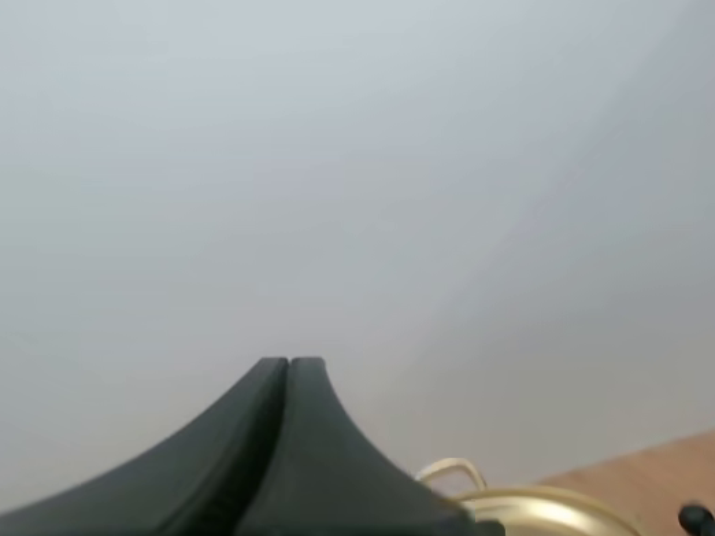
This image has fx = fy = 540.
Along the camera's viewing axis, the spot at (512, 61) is 0.458 meters out.
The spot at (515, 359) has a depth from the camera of 0.492 meters.
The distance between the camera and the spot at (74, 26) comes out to 0.427 meters.
